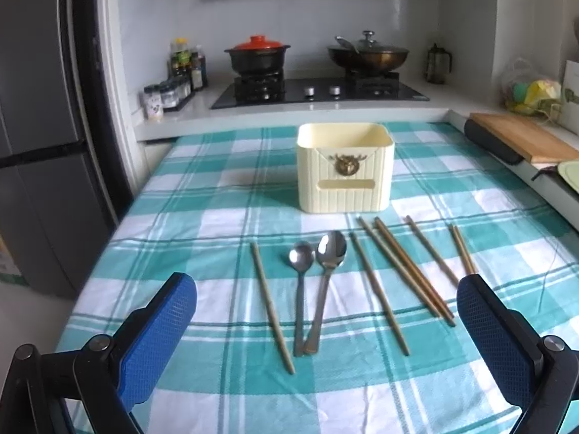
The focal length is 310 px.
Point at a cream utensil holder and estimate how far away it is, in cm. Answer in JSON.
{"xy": [342, 161], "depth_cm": 50.0}
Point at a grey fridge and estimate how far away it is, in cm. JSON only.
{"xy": [58, 182], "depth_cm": 82.8}
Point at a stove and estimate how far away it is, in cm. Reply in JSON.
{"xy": [270, 88], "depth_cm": 110.5}
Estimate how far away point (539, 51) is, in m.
0.899
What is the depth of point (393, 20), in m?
1.319
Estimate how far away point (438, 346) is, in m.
0.311
